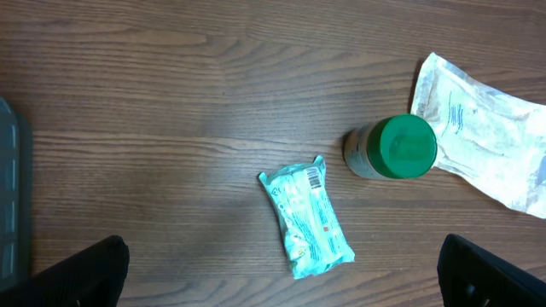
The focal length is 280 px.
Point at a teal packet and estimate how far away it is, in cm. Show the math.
Location: (317, 247)
Edge pixels: (290, 166), (324, 271)
Size in the image = √((324 − 290)² + (271 − 166)²) = 110 px
Real size ≈ 12.4 cm
Distance = focal length × real size / size in the image = 280 × 12.4 / 110 = 31.6 cm
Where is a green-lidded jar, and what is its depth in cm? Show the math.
Location: (391, 147)
Edge pixels: (345, 146), (436, 146)
Size in the image = 436 − 345 = 91 px
Real size ≈ 9.6 cm
Distance = focal length × real size / size in the image = 280 × 9.6 / 91 = 29.5 cm
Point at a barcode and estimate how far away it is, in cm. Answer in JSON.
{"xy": [311, 170], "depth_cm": 32.1}
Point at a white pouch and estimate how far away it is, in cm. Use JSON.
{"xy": [488, 124], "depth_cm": 36.9}
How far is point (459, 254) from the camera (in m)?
0.08
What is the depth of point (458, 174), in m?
0.37
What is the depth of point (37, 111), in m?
0.29
